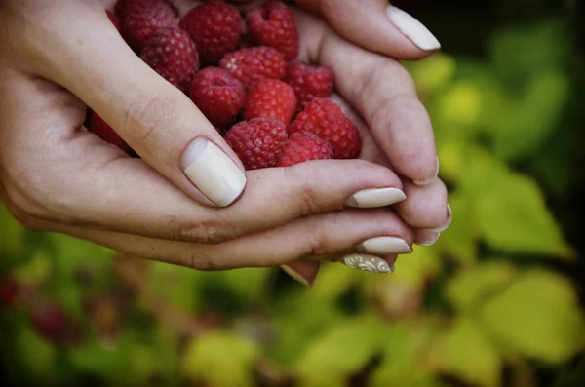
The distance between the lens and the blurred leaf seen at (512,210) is 16 inches.
